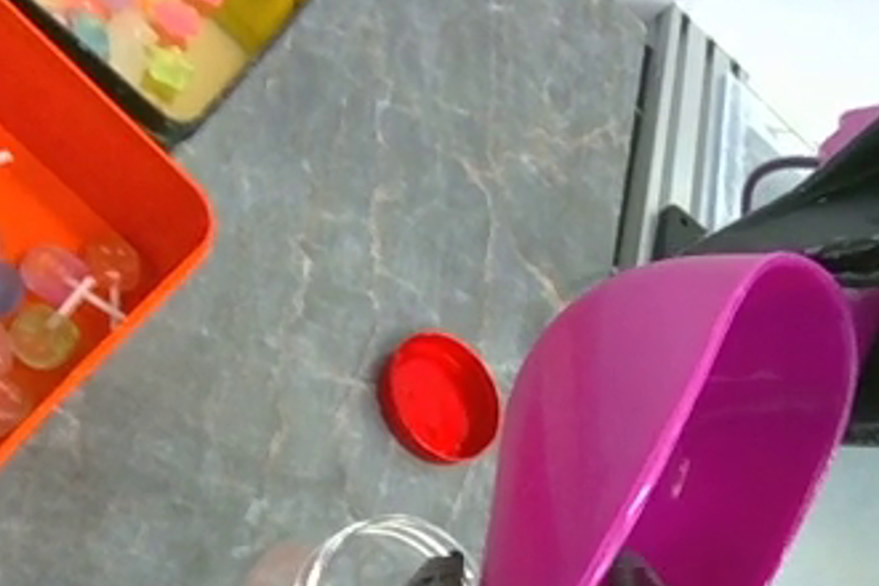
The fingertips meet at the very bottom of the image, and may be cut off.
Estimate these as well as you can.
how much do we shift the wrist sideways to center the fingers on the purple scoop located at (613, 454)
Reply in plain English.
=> 1.0 centimetres right or so.
